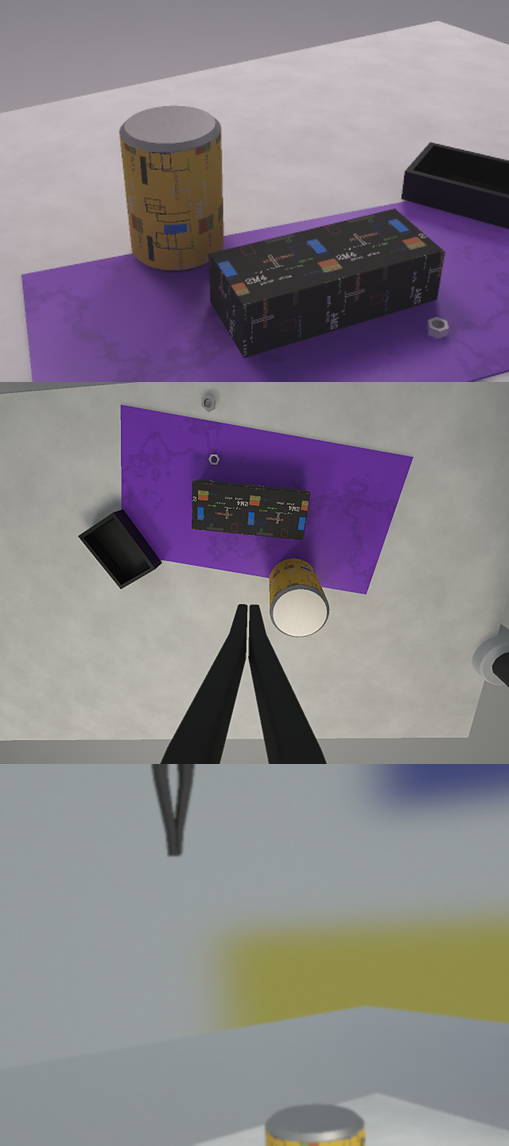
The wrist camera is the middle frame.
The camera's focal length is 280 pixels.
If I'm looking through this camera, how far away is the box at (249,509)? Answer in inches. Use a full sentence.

The box at (249,509) sits 14.7 in from the camera.

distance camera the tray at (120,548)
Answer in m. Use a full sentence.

The tray at (120,548) is at a depth of 0.443 m.

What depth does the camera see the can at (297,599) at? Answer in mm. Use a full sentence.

The can at (297,599) lies at roughly 343 mm from the camera.

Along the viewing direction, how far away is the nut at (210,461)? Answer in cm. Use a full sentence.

The nut at (210,461) sits 38.7 cm from the camera.

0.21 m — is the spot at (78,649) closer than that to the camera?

No

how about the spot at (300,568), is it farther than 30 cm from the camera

Yes

